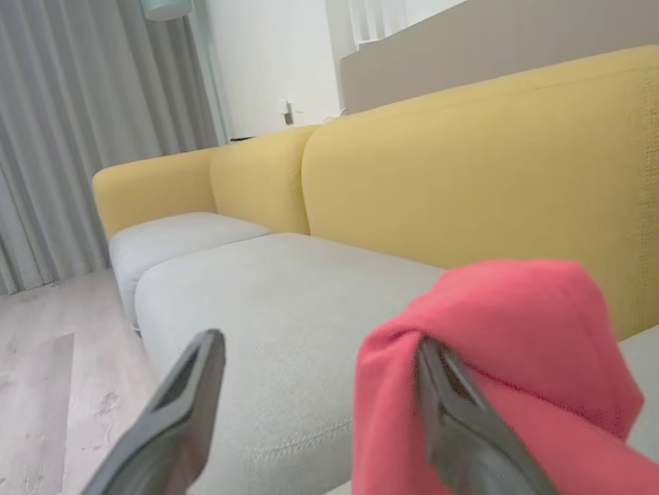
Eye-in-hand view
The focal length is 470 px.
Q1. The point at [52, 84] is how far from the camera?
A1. It's roughly 2.98 meters from the lens.

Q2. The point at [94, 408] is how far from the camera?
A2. It's roughly 1.27 meters from the lens.

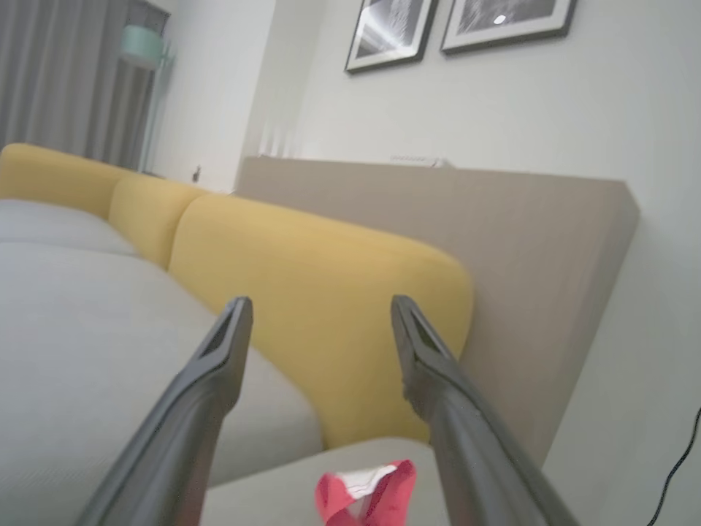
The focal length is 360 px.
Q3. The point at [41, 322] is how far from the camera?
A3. It's roughly 0.57 meters from the lens.

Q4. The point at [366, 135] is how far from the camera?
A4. It's roughly 1.54 meters from the lens.

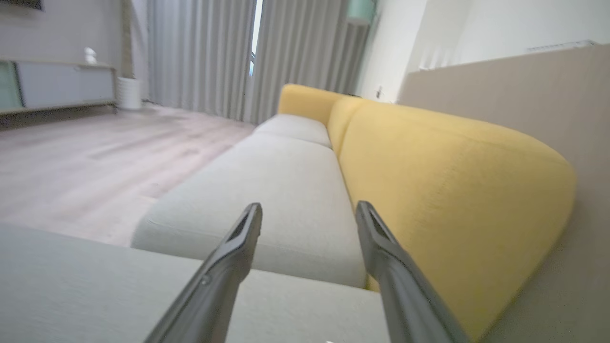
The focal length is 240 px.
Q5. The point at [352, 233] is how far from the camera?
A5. It's roughly 0.64 meters from the lens.

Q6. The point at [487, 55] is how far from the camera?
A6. It's roughly 1.15 meters from the lens.

